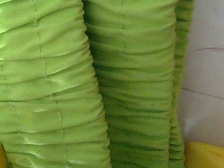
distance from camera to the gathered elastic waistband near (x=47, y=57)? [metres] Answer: 0.067 m or so.
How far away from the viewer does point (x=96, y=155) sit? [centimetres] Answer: Its depth is about 7.5 cm.
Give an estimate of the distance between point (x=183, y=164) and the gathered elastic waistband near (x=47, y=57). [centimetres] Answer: They're about 6.8 cm apart.
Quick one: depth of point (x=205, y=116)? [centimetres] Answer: 9.1 cm or so.
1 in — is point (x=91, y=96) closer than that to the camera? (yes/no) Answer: no
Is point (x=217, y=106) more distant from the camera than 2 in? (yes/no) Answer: yes
